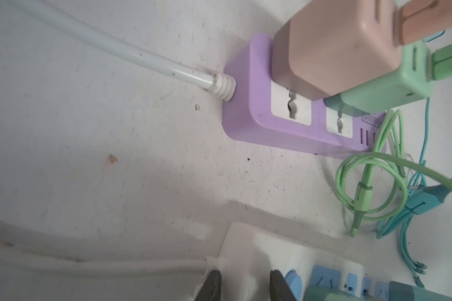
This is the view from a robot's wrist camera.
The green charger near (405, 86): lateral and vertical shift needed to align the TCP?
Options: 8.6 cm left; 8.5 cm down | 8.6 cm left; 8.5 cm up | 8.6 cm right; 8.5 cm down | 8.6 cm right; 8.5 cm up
8.6 cm right; 8.5 cm up
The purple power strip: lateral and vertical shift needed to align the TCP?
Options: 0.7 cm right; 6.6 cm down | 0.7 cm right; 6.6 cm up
0.7 cm right; 6.6 cm up
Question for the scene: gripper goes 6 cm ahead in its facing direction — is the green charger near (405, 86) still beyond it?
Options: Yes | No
No
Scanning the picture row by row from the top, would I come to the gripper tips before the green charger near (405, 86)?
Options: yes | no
no
